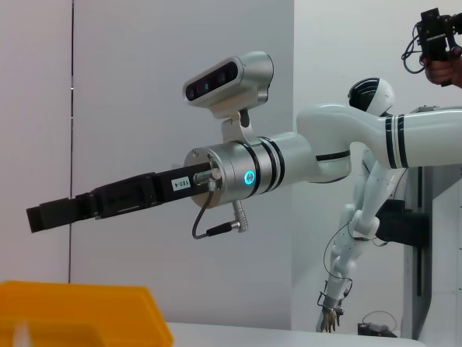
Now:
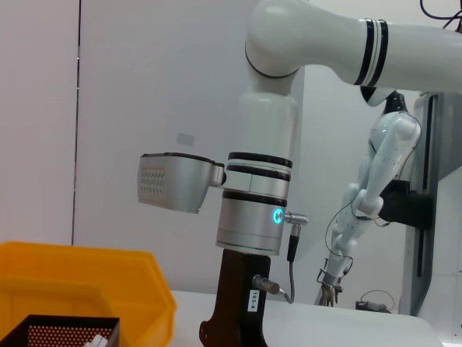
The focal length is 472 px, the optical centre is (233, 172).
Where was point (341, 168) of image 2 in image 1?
[336, 189]
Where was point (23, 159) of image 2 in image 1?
[19, 197]
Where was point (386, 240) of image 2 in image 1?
[384, 260]
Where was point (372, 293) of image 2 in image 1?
[374, 314]
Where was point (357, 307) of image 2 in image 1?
[359, 329]
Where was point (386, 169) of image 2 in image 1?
[381, 189]
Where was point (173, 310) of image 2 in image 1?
[170, 345]
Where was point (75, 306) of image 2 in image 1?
[72, 346]
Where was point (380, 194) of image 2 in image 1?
[376, 214]
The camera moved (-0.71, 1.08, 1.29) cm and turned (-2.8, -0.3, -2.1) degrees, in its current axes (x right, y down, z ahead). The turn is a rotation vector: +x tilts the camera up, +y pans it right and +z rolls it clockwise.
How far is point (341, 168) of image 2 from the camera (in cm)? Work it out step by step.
Match in image 1: (336, 189)
Lens distortion: small
With the camera's turn undone = (336, 189) rotated by (2.8, 0.3, 2.1) degrees = (338, 170)
Shift in x = 338 - 341 = -3 px, too small to triangulate
Estimated depth ~ 222.9 cm
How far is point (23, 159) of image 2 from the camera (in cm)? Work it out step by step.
Match in image 1: (19, 197)
Lens distortion: small
With the camera's turn undone = (19, 197) rotated by (2.8, 0.3, 2.1) degrees = (22, 166)
Shift in y = 166 - 159 = 7 px, too small to triangulate
Estimated depth ~ 69.7 cm
